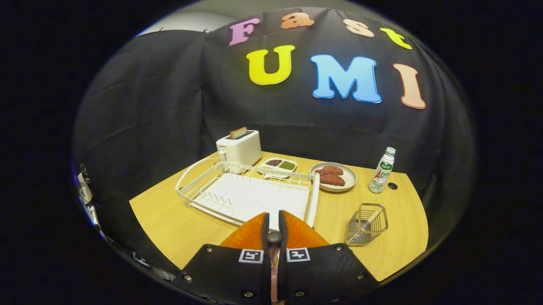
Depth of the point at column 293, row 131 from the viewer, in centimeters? Approximately 77.8cm.
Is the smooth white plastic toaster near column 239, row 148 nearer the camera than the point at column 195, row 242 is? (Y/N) N.
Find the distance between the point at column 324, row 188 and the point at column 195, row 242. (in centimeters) 46.8cm
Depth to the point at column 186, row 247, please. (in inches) Close to 8.9in.
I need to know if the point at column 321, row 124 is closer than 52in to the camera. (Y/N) Y.
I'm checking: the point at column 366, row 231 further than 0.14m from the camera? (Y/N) Y.
